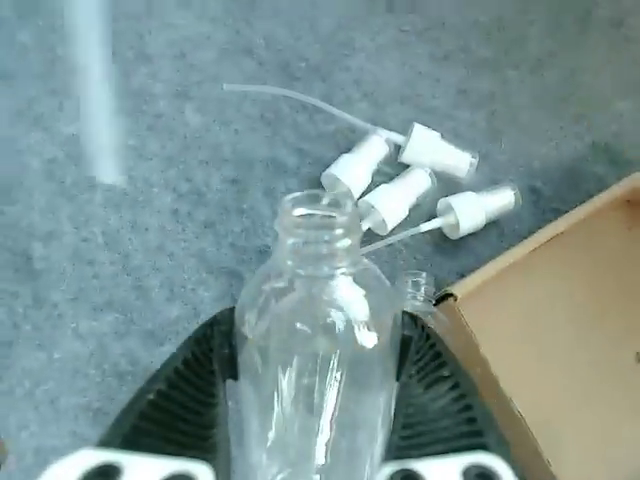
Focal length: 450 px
Would point x=176, y=287 be more than 30 centimetres from the camera in this shot?
Answer:
No.
Would the loose tops at x=394, y=194 be more than 40 centimetres from the camera in this shot?
Answer:
No.
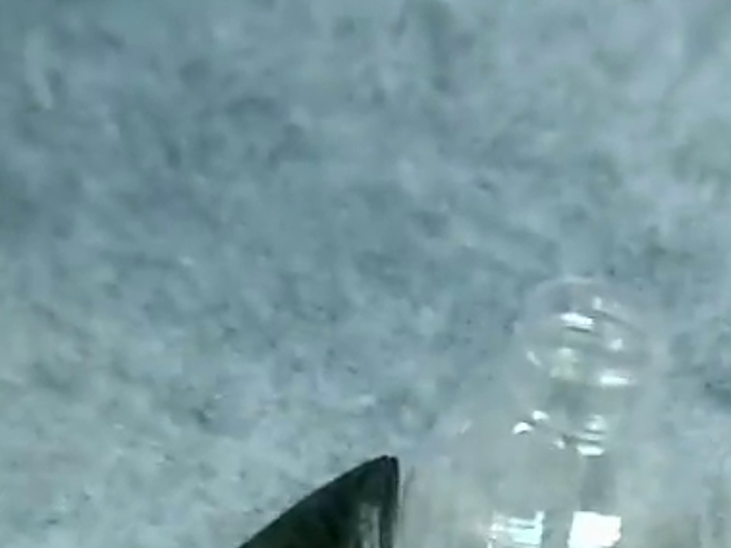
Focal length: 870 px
Would point x=114, y=452 be more than 6.1 centimetres from the camera in this shot?
Answer:
Yes.
Would point x=656, y=435 be more than 8.9 centimetres from the camera in this shot?
Answer:
Yes.
